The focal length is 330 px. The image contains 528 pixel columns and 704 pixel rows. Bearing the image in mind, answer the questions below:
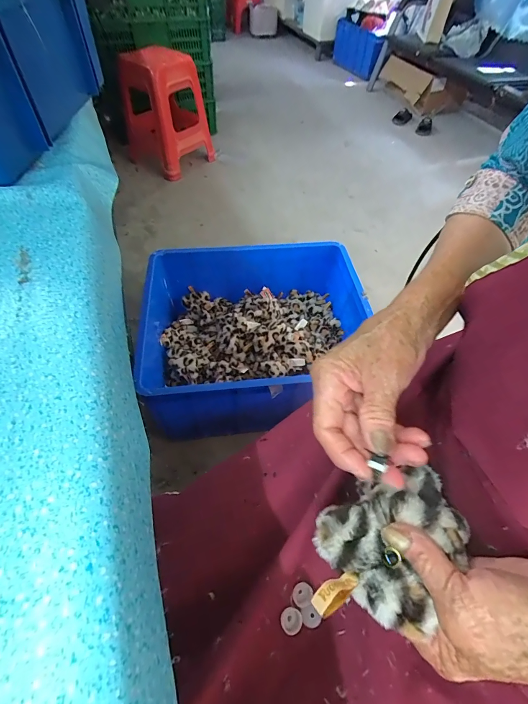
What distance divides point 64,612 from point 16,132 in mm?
380

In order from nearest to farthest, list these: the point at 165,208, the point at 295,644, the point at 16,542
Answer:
the point at 16,542 → the point at 295,644 → the point at 165,208

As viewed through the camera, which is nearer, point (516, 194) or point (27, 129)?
point (516, 194)

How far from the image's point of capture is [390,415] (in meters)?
0.221

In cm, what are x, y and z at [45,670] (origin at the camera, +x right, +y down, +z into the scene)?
(-7.6, 11.1, 11.4)

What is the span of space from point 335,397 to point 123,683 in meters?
0.174

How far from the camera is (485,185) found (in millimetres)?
281

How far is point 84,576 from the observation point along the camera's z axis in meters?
0.130

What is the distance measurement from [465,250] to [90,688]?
33.8 centimetres

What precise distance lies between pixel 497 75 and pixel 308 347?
183.1 cm

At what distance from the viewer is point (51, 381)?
0.180 m

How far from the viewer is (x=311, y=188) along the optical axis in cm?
169.7

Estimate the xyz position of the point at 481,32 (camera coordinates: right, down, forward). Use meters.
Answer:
(1.110, -1.632, 1.666)

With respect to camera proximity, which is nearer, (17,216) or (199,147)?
(17,216)

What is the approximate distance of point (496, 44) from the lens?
1.656m

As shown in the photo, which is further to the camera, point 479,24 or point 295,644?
point 479,24

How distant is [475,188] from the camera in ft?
0.942

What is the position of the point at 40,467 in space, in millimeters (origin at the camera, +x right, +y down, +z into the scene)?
(-105, 54, 153)

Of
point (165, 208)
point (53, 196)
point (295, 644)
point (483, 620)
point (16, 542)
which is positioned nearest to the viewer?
point (16, 542)

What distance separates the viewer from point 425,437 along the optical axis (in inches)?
8.72

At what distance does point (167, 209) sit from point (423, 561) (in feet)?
5.566

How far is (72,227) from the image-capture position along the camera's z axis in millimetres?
258

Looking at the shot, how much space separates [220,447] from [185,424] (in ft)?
0.643
